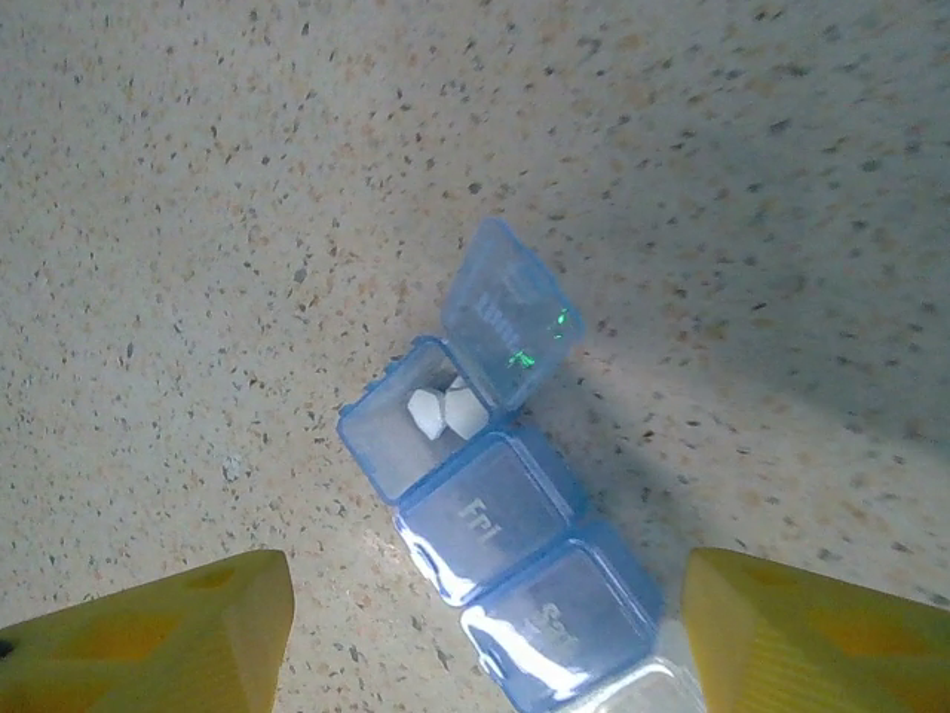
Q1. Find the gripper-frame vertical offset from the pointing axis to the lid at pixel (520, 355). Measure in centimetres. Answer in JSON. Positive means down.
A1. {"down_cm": -2.1}

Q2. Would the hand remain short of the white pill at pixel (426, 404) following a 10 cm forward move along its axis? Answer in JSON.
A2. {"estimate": false}

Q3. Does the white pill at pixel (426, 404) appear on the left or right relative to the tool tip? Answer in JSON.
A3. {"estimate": "left"}

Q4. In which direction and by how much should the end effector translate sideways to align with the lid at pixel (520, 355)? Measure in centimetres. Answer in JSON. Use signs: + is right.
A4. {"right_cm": 0.7}

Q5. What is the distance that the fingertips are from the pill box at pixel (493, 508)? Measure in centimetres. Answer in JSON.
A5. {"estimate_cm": 3.8}

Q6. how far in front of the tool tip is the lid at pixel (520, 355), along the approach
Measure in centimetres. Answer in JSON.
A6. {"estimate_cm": 4.0}

